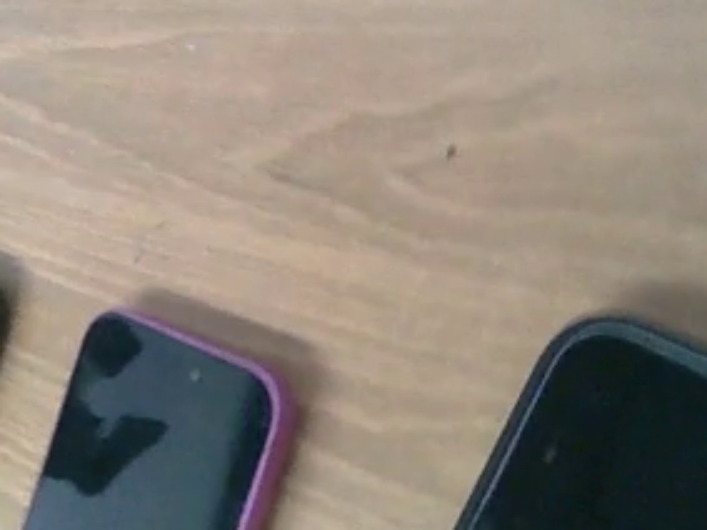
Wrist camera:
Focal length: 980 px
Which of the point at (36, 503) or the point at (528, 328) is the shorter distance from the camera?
The point at (528, 328)
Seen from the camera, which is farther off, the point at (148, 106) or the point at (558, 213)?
The point at (148, 106)
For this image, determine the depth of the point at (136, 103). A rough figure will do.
283 mm
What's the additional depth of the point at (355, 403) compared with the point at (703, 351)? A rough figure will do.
44 mm
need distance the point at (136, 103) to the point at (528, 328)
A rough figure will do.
139 mm
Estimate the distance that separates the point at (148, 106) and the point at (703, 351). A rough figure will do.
169 mm
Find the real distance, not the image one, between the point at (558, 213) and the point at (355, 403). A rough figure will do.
61 mm
